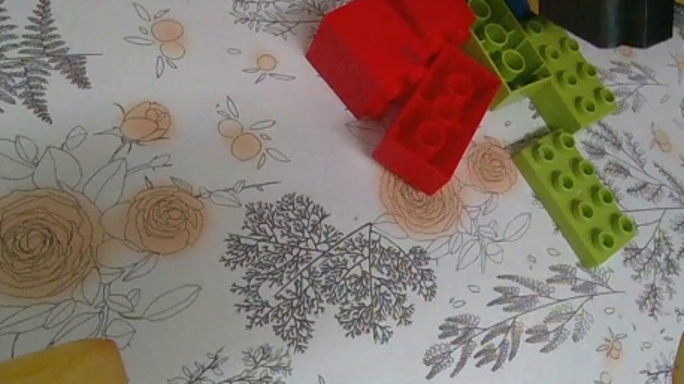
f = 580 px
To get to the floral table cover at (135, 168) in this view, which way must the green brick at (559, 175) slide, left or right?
left
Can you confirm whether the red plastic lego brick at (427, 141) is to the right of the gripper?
Yes
